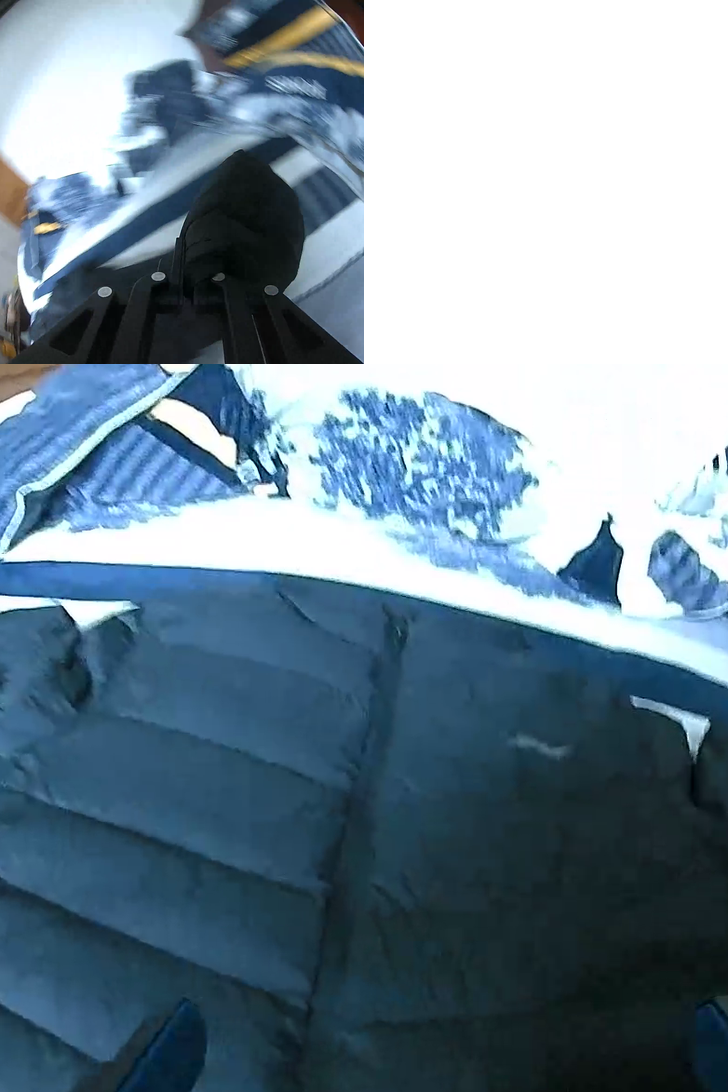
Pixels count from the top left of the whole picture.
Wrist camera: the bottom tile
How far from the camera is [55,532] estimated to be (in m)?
0.730

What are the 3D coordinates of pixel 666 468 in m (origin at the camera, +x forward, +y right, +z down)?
(0.726, 0.435, -0.423)

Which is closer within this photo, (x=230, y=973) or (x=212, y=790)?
(x=230, y=973)

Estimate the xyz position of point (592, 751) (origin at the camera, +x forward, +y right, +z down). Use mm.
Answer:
(377, 158, 13)

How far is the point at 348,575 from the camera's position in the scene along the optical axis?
0.634m

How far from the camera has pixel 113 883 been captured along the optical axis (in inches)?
10.19

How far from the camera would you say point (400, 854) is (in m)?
0.298

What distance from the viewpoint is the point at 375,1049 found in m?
0.216

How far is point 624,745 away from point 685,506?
50.8cm

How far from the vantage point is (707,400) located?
0.768 meters

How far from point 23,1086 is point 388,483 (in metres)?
0.785

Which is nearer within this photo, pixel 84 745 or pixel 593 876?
pixel 593 876

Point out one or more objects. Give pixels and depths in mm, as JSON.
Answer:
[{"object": "crumpled blue-and-white patterned duvet", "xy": [426, 449], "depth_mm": 732}, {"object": "dark blue quilted puffer jacket", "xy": [258, 849], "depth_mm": 288}]

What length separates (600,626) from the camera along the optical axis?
618mm

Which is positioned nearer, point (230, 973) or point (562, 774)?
point (230, 973)

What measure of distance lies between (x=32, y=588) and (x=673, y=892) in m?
0.704

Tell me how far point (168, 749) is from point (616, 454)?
72.1 centimetres

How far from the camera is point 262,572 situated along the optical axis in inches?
24.61
